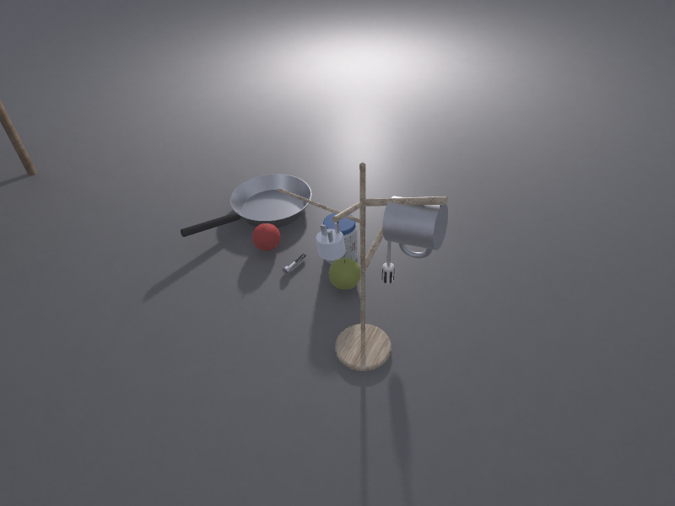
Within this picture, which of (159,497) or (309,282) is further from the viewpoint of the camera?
(309,282)

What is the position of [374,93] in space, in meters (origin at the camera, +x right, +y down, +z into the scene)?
(0.153, -0.666, 2.081)

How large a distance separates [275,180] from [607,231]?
0.967 metres

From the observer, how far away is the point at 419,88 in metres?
2.096

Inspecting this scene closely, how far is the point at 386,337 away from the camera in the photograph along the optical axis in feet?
3.624

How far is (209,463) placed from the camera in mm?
920

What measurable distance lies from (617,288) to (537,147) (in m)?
0.675

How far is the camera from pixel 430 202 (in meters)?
0.769

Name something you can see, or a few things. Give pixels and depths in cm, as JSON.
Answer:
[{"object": "mug", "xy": [415, 226], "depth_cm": 77.7}, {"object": "pan", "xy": [262, 202], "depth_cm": 151.9}, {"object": "plug", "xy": [331, 243], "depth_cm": 75.3}, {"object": "screwdriver", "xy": [388, 267], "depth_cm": 111.1}]

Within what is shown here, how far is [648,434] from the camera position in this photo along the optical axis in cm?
93.1

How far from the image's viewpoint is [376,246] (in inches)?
38.04

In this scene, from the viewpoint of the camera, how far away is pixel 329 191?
1557 mm

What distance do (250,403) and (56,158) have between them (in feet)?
4.211

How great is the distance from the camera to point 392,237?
80.8 centimetres

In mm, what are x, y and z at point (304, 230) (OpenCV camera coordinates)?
(-95, -63, 1418)

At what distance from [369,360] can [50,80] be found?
6.993ft

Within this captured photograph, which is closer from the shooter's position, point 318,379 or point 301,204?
point 318,379

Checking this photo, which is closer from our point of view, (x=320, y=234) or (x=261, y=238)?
(x=320, y=234)
